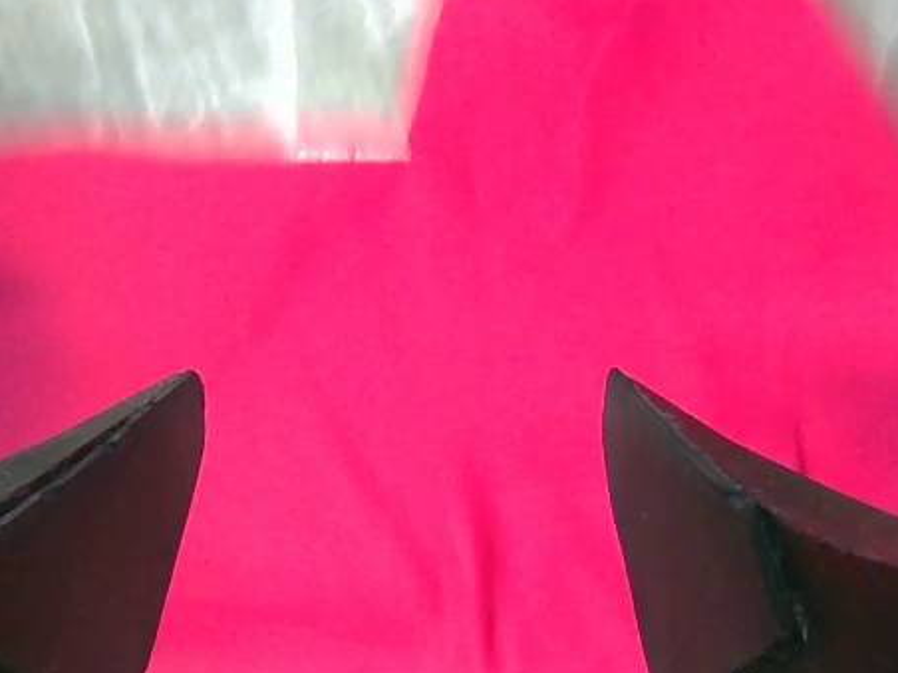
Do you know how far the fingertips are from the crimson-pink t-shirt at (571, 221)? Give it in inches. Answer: Roughly 7.5 in.
